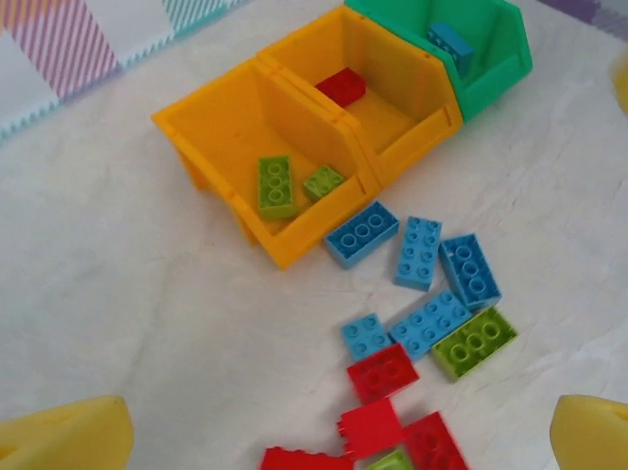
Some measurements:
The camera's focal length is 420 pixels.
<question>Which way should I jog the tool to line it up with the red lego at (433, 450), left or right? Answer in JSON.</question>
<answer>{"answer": "right"}</answer>
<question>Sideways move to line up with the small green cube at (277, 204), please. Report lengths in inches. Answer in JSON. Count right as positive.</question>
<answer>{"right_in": -2.2}</answer>
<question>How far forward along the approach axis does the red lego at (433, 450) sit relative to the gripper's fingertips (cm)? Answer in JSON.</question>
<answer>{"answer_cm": 13.8}</answer>
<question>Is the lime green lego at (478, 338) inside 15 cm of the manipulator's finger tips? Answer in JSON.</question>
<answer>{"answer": false}</answer>
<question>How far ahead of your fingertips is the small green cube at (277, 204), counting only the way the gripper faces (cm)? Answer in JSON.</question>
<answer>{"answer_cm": 31.1}</answer>
